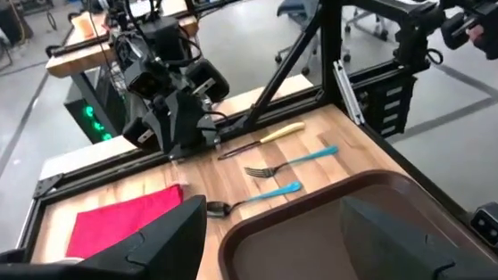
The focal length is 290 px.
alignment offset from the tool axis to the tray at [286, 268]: Right: 4.4cm; down: 26.0cm
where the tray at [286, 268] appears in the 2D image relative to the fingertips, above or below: Below
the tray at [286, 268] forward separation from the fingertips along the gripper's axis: 27.4cm
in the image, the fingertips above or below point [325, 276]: Above
